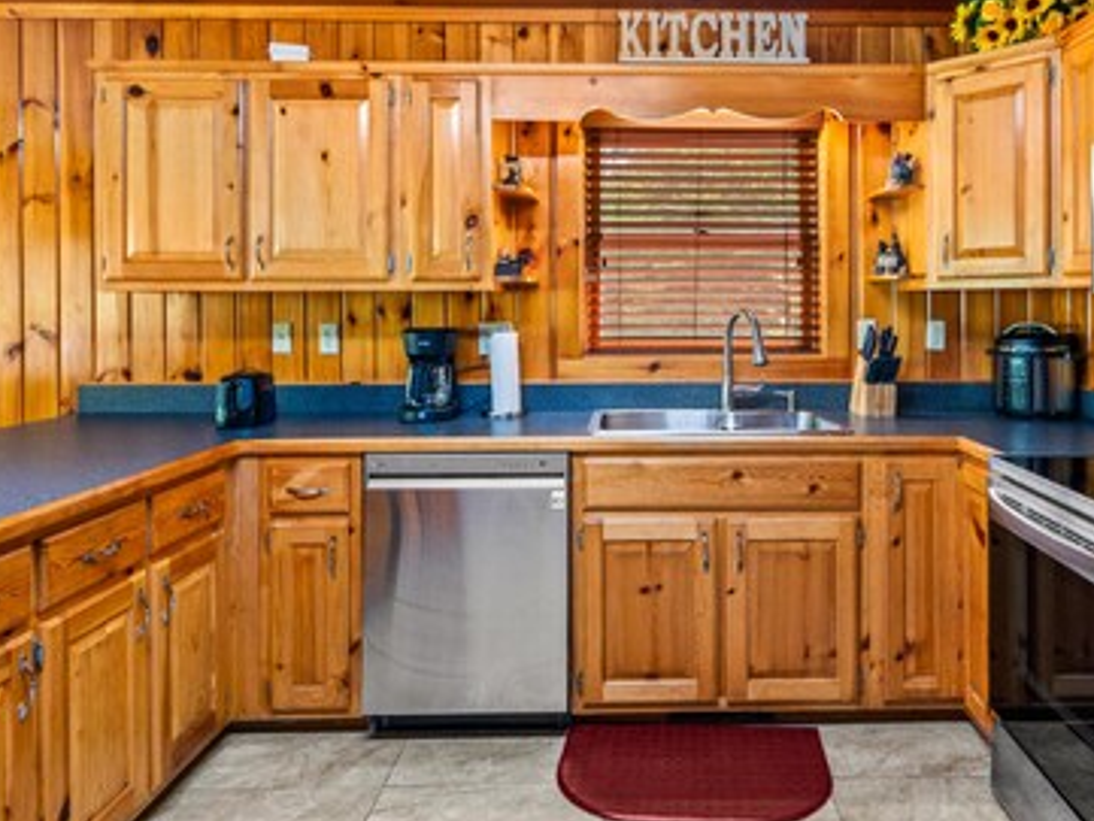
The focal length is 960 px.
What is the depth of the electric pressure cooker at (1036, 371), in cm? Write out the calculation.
Endpoints: (1036, 322), (1036, 419)
Actual size ~ 32.0 cm
Size in pixels = 419 - 322 = 97 px
Depth = focal length * actual size / size in pixels = 960 * 32.0 / 97 = 316.7 cm
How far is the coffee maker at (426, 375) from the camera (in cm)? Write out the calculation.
Endpoints: (430, 327), (430, 422)
Actual size ~ 31.6 cm
Size in pixels = 422 - 327 = 95 px
Depth = focal length * actual size / size in pixels = 960 * 31.6 / 95 = 319.3 cm
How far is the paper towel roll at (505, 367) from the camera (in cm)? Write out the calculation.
Endpoints: (500, 326), (507, 420)
Actual size ~ 32.4 cm
Size in pixels = sqrt((507 - 500)**2 + (420 - 326)**2) = 94 px
Depth = focal length * actual size / size in pixels = 960 * 32.4 / 94 = 330.9 cm
